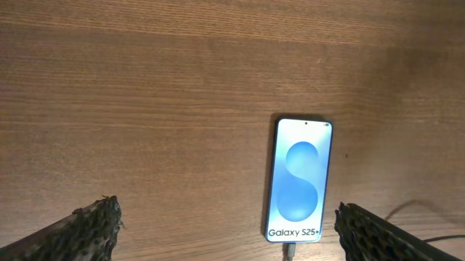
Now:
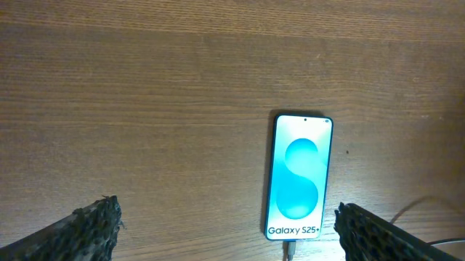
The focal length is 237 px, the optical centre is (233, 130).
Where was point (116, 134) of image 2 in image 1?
[119, 136]
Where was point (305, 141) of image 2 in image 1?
[306, 144]
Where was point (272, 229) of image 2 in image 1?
[272, 231]
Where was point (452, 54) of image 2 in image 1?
[447, 60]
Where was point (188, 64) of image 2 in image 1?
[191, 68]
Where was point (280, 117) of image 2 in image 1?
[281, 121]
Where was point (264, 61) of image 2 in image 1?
[266, 65]
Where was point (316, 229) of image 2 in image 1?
[315, 231]
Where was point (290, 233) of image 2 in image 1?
[290, 235]
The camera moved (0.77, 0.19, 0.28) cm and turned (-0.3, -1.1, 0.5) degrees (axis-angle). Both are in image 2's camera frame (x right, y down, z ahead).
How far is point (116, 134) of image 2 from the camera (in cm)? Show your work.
In image 1: (119, 136)
Lens distortion: small
Corrected for the turn = (119, 136) rotated by (0.3, 1.1, -0.5) degrees = (125, 136)
Parallax in x = 125 - 116 = 9 px, too small to triangulate
Depth by eye ≈ 25.8 cm
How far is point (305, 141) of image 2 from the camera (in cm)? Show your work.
In image 1: (306, 144)
Lens distortion: small
Corrected for the turn = (306, 144) rotated by (0.3, 1.1, -0.5) degrees = (311, 142)
Parallax in x = 311 - 305 = 6 px, too small to triangulate
Depth by eye ≈ 28.9 cm
